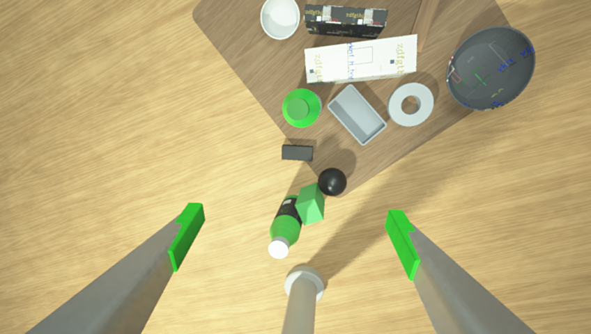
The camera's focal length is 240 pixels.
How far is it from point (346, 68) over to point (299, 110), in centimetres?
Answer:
8.9
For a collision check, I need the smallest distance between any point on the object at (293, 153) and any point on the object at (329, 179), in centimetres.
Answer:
2.7
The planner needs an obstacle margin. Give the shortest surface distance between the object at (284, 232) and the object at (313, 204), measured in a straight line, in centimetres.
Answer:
0.4
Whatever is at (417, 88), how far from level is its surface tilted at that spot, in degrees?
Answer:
0
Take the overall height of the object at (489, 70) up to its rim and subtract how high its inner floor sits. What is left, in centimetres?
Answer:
2.5
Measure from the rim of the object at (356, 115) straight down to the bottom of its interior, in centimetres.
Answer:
1.6
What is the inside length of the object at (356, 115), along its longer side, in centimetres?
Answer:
9.3
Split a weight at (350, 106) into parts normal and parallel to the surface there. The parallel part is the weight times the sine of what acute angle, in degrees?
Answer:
0
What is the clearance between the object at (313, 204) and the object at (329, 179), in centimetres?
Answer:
0.4
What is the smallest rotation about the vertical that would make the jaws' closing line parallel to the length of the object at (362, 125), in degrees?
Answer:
44
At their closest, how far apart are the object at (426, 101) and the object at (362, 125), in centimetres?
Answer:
1.3
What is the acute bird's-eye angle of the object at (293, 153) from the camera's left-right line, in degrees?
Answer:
2
